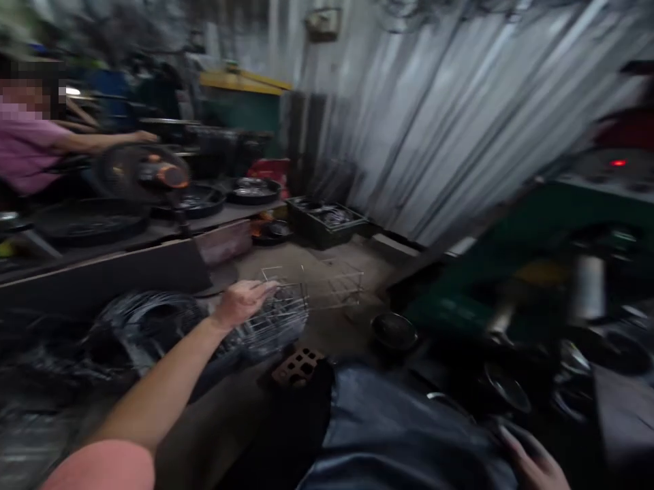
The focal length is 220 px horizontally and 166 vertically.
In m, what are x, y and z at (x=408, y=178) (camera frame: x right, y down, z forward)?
(0.487, -0.531, 1.347)

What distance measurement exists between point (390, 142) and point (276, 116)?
73.2cm

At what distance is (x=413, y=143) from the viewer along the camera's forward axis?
121.7 centimetres

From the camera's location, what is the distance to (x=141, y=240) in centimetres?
90.9

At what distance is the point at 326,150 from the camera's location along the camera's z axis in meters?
1.599

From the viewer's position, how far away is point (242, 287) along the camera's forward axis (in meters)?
0.343

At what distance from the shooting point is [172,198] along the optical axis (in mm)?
814

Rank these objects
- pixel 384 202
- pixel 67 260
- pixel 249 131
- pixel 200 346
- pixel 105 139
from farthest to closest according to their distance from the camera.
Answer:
pixel 384 202, pixel 249 131, pixel 105 139, pixel 67 260, pixel 200 346

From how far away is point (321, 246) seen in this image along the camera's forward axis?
1.654 metres

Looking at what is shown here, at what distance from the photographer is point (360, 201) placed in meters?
1.653

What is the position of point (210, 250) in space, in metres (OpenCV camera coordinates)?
(-0.611, 0.039, 1.101)

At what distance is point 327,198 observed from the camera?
1612 mm

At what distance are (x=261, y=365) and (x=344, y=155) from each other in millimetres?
1674

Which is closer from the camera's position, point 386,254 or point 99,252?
point 99,252

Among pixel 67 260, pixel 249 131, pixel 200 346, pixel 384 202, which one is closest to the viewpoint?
pixel 200 346

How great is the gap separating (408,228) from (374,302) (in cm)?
77.1

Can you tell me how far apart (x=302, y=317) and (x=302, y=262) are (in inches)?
29.26

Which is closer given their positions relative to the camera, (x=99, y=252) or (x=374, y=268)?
(x=99, y=252)

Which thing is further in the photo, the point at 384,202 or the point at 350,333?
the point at 384,202

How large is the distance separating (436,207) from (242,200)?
1.176 meters

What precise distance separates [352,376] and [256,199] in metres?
1.278

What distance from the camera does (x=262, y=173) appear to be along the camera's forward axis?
142.6cm

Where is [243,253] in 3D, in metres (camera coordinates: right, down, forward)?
(-0.553, 0.076, 1.397)
